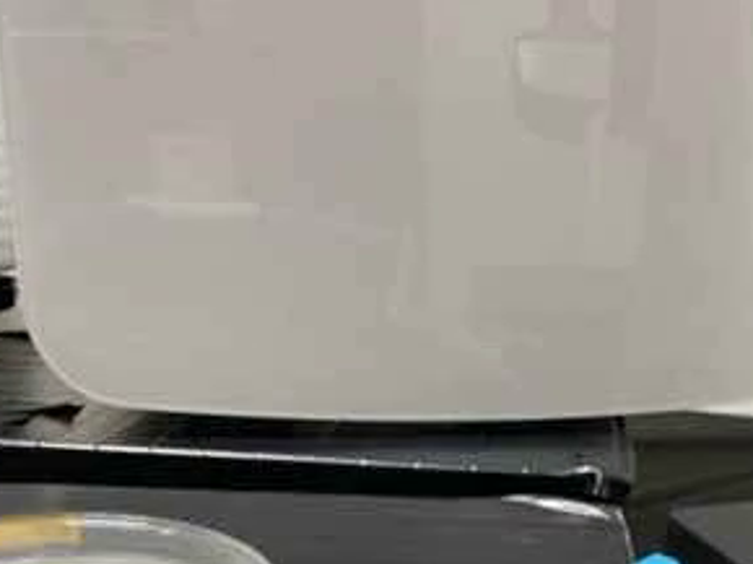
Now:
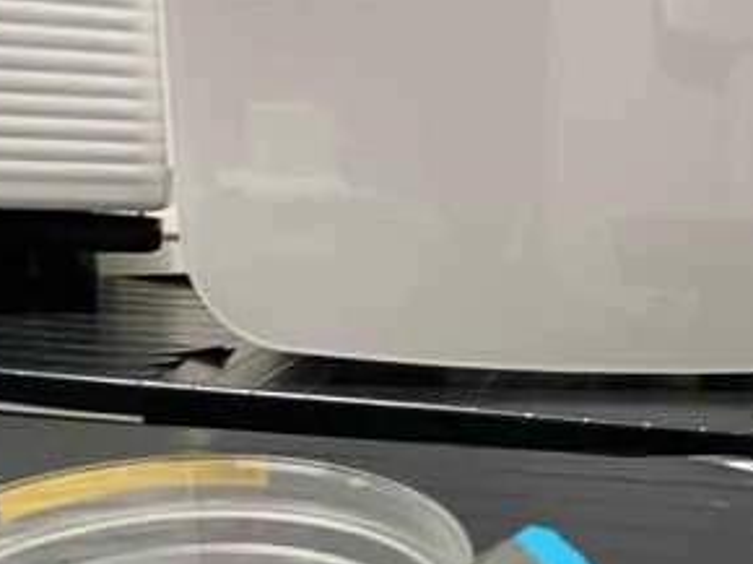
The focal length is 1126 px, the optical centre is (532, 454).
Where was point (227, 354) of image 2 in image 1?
[75, 411]
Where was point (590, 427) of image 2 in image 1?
[427, 472]
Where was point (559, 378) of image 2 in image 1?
[403, 425]
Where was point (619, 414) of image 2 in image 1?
[455, 458]
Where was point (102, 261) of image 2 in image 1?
out of view
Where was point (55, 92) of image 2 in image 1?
out of view
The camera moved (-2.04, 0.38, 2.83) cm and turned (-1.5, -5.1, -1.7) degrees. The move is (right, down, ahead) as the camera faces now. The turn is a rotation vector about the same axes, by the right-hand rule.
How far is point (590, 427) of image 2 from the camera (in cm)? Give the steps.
Same point in image 1: (427, 472)
Lens distortion: small
Corrected for the turn = (427, 472) rotated by (1.5, 5.1, 1.7) degrees = (527, 441)
Shift in x = 527 − 590 = -63 px
Pixels from centre = 527 − 532 = -5 px
Depth = (focal length × move right − pixels from centre × move ahead) ÷ shift = (1126 × (-2.04) − (-5) × 2.83) ÷ (-63) = (-2297.04 − (-14.15)) ÷ (-63) = -2282.89 ÷ (-63) = 36.2 cm
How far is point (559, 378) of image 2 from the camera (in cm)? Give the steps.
Same point in image 1: (403, 425)
Lens distortion: small
Corrected for the turn = (403, 425) rotated by (1.5, 5.1, 1.7) degrees = (505, 393)
Shift in x = 505 − 559 = -54 px
Pixels from centre = 505 − 532 = -27 px
Depth = (focal length × move right − pixels from centre × move ahead) ÷ shift = (1126 × (-2.04) − (-27) × 2.83) ÷ (-54) = (-2297.04 − (-76.41)) ÷ (-54) = -2220.63 ÷ (-54) = 41.1 cm
